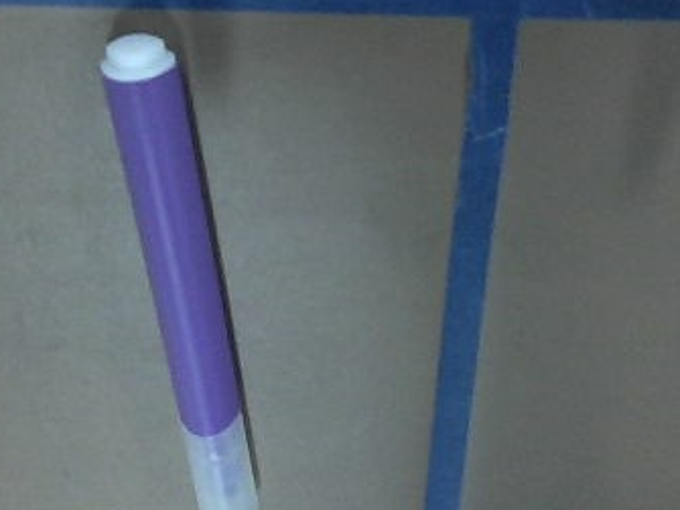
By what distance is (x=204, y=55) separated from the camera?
19.8 cm

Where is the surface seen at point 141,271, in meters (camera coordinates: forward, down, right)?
(0.224, 0.004, -0.047)

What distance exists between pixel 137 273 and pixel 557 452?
12.5 centimetres

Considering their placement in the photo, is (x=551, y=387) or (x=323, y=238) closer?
(x=323, y=238)

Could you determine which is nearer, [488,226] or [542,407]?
[488,226]

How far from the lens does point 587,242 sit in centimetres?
22.8

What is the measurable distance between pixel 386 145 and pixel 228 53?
0.134 feet

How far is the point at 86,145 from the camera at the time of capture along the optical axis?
20.7 centimetres

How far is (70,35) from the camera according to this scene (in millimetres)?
194

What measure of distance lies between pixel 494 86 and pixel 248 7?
0.185 ft

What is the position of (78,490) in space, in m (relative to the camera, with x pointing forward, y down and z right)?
(0.258, 0.063, -0.071)

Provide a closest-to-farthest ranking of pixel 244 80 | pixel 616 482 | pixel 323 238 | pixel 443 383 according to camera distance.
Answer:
pixel 244 80
pixel 323 238
pixel 443 383
pixel 616 482

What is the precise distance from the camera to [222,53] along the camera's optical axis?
0.650 feet

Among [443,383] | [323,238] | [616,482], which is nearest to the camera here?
[323,238]

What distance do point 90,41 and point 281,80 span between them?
41 millimetres

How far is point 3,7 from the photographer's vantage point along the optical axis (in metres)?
0.190

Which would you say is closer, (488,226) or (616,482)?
(488,226)

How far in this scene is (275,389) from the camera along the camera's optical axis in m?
0.245

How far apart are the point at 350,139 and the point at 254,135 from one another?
0.070 feet

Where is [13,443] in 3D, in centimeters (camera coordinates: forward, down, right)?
(24.9, 4.9, -8.5)

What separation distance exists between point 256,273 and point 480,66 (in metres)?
0.072

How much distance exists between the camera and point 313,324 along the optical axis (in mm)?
236

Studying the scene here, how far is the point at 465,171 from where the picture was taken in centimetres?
21.6
